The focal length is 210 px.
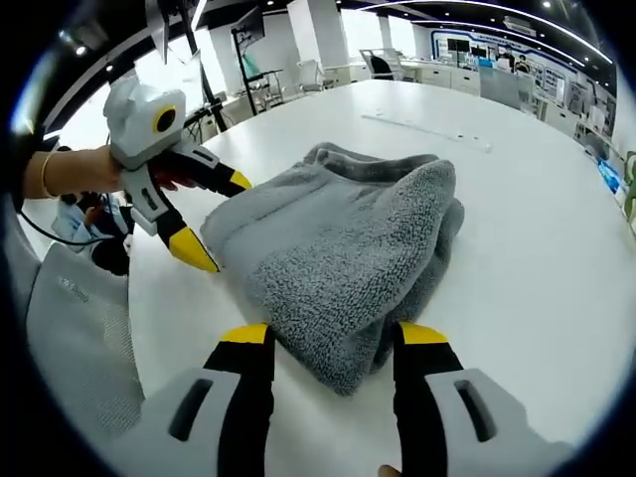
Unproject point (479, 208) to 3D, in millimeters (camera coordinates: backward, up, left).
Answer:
(-187, 26, -166)

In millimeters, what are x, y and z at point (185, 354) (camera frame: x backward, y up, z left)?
(-133, -112, 131)

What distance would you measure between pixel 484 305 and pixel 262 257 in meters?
0.167

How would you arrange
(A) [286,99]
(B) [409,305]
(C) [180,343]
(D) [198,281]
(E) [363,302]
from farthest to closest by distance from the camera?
(A) [286,99] → (D) [198,281] → (C) [180,343] → (B) [409,305] → (E) [363,302]

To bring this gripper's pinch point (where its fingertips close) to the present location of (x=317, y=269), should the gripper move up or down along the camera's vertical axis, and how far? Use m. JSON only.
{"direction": "up", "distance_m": 0.035}

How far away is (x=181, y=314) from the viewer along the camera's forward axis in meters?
0.163

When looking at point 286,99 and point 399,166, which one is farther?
point 286,99

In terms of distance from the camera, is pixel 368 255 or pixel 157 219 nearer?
pixel 368 255

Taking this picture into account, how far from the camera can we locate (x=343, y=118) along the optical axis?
44.0 cm

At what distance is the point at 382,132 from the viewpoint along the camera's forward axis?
1.145 feet

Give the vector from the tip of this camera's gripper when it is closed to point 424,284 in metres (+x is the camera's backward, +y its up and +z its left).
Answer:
(-0.001, 0.019, -0.054)

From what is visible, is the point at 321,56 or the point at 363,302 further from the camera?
the point at 321,56

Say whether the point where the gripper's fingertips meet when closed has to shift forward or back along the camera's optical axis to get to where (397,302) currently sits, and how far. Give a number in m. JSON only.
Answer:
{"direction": "back", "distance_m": 0.032}

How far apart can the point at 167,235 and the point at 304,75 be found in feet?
11.684

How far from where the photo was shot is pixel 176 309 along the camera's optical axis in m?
0.168

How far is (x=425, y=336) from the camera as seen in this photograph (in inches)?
3.21

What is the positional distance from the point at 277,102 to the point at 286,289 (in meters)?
3.259

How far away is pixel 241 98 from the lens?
1747 millimetres

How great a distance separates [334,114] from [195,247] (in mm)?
470

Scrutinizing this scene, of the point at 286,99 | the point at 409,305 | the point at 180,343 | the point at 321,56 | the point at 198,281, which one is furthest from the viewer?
the point at 321,56

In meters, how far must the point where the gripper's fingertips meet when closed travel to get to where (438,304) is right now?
0.071

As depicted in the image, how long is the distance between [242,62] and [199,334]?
207.0 centimetres

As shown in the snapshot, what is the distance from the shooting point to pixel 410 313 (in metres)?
0.117

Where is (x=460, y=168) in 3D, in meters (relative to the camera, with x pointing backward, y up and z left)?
(-0.239, 0.087, -0.182)

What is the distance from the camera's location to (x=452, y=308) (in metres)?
0.129

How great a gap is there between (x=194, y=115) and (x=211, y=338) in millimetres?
771

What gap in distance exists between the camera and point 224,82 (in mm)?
3187
